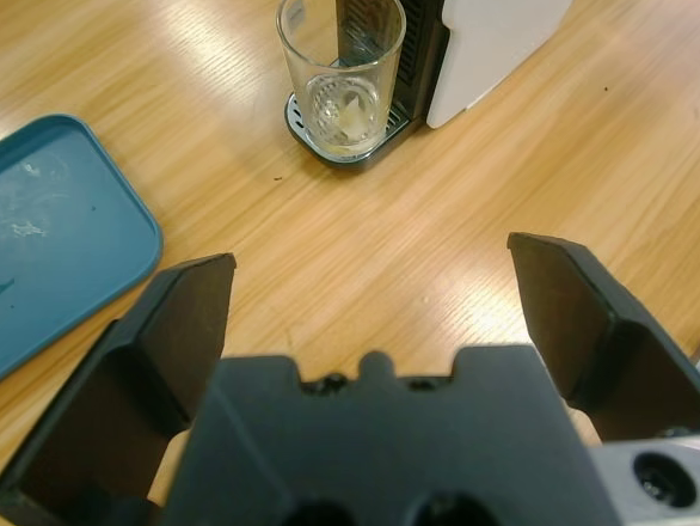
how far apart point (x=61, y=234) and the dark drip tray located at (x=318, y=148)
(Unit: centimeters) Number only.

20.6

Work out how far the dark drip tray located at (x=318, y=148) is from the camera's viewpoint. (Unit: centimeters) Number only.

27.7

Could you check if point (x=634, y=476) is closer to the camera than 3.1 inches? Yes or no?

yes

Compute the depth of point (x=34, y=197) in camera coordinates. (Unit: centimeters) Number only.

28.8

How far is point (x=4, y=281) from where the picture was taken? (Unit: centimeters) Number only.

26.8

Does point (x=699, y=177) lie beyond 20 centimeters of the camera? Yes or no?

yes

